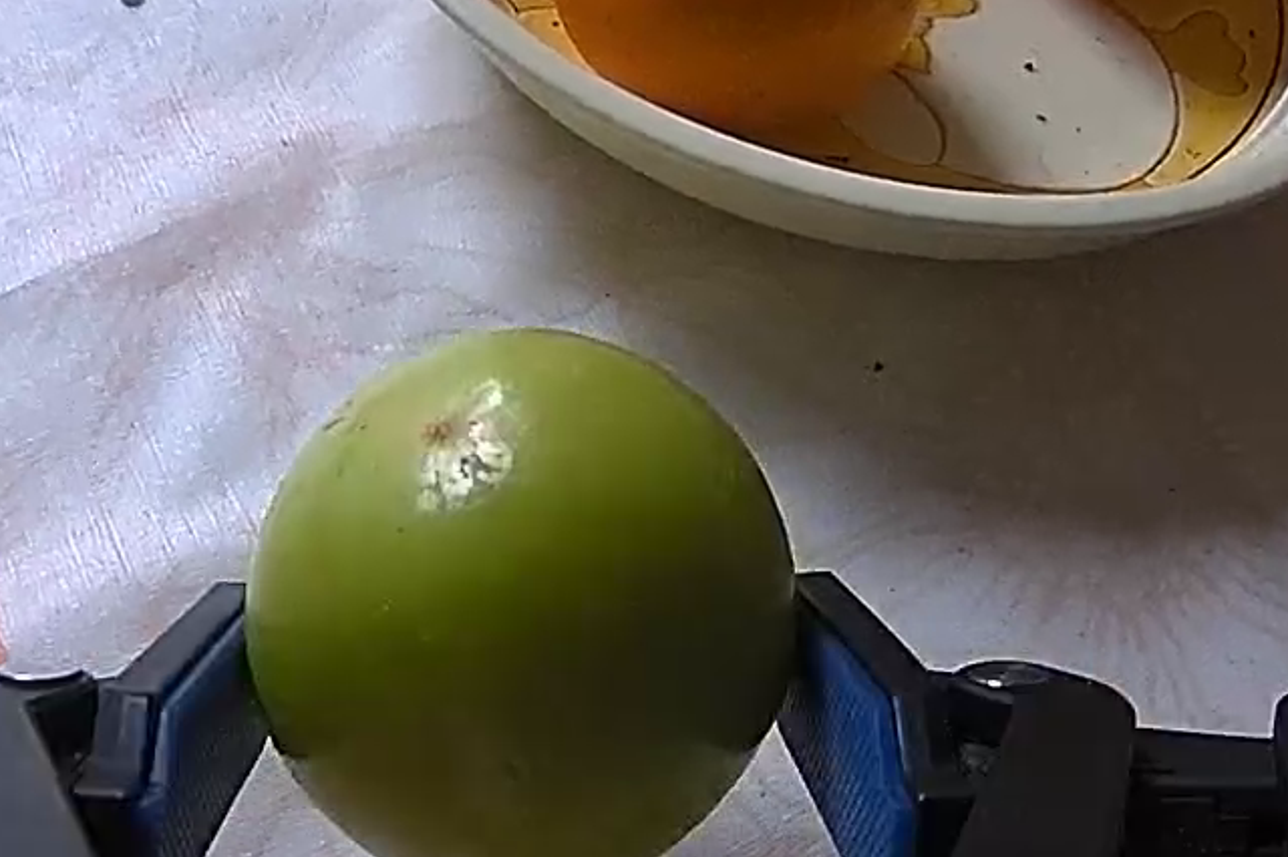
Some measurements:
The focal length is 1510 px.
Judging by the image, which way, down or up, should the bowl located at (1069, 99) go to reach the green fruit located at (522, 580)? Down.
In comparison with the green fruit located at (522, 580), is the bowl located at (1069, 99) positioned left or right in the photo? Right.
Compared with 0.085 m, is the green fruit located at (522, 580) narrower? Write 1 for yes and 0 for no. 1
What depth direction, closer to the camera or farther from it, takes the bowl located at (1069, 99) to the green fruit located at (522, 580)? Closer.
